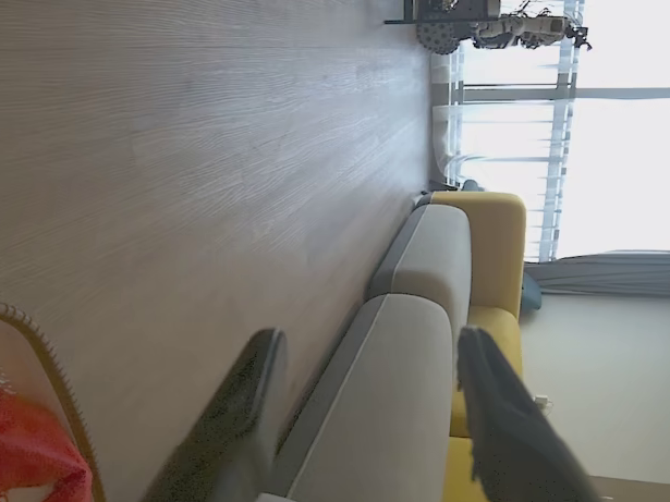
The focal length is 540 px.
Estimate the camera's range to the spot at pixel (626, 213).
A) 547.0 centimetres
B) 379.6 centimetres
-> B
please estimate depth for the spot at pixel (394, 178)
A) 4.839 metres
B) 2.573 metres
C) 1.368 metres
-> B
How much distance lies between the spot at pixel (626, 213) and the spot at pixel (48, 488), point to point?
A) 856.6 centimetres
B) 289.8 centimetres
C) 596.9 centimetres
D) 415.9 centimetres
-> D
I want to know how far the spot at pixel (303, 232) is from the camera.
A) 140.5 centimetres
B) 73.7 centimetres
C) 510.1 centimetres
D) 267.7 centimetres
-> A
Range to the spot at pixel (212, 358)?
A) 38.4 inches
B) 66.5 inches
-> A
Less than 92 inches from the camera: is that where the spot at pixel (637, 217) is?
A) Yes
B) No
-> B
